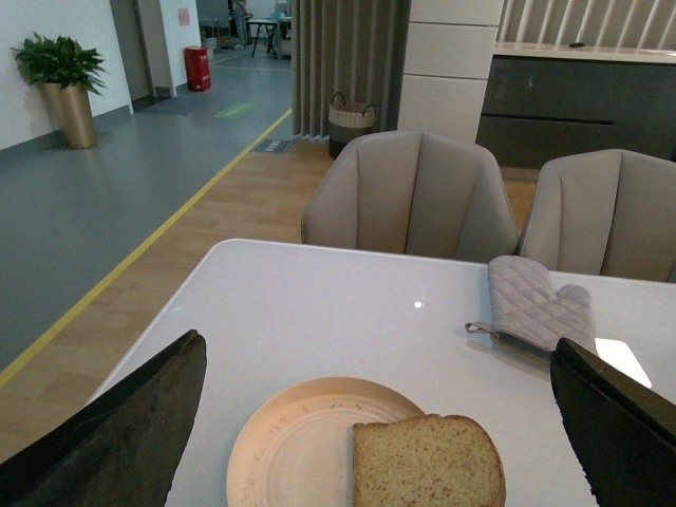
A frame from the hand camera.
<question>How far from the camera would you say the bread at (429, 463) is in inches? No need to be exact.</question>
<answer>16 inches.</answer>
<question>How far away does pixel (393, 483) sit from the point where this was shot in inches? No need to be exact.</question>
<answer>15 inches.</answer>
<question>What's the depth of pixel (22, 394) in this frame in inches? No need to be exact.</question>
<answer>55 inches.</answer>
<question>I'd like the distance from the camera to pixel (405, 458). (in inches) No need to be exact.</question>
<answer>16 inches.</answer>
<question>Depth to pixel (438, 200), please. (in inches) No need to be exact.</question>
<answer>38 inches.</answer>
<question>I need to know: is pixel (354, 191) nearer the camera than pixel (626, 365) is? Reply YES or NO.</question>
<answer>NO.</answer>
<question>Estimate how far from the lens pixel (438, 173) is. (in inches) No need to be exact.</question>
<answer>37 inches.</answer>
<question>In three-dimensional space, how far apart are pixel (438, 173) and pixel (354, 191) in inches? No need to be exact.</question>
<answer>8 inches.</answer>
